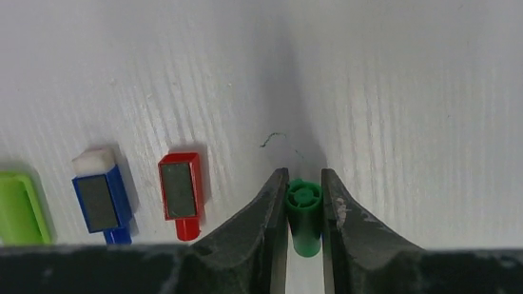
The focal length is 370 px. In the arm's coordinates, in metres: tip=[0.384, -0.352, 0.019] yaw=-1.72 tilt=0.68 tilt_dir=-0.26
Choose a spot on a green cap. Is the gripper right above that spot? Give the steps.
Green cap: at (302, 196)
Where the gripper would land: (304, 176)
Gap right in the picture ≈ -0.002 m
Gap up in the picture ≈ 0.000 m
Picture right, in the arm's axes = (cos(yaw), sin(yaw)) = (cos(-1.72), sin(-1.72)) = (-0.149, -0.989)
Picture up, in the arm's axes = (-sin(yaw), cos(yaw)) = (0.989, -0.149)
Move = gap right × picture right + gap up × picture up = -0.002 × (-0.149, -0.989) + 0.000 × (0.989, -0.149) = (0.000, 0.002) m
Goal = tip + move = (0.384, -0.352) + (0.000, 0.002) = (0.384, -0.350) m
Length of the move = √(0.000² + 0.002²) = 0.002 m
Lined up (within 0.02 m)? 0.002 < 0.02, so yes
